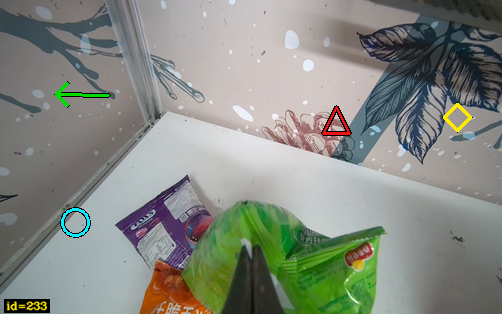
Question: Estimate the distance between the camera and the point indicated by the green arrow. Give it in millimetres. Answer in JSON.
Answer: {"result_mm": 305}

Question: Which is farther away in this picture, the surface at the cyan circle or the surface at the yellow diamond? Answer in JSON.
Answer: {"result": "surface at the yellow diamond"}

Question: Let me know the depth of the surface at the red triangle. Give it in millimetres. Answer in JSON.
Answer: {"result_mm": 455}

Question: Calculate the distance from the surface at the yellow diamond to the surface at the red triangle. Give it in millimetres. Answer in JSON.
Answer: {"result_mm": 245}

